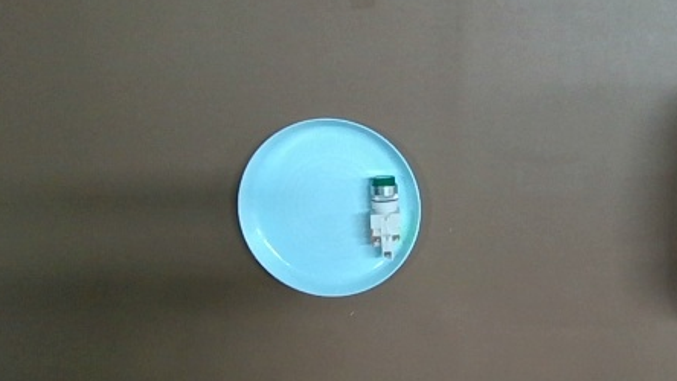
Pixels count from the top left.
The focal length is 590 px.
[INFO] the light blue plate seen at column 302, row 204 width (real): 0.185 metres
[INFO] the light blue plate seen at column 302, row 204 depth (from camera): 0.609 metres
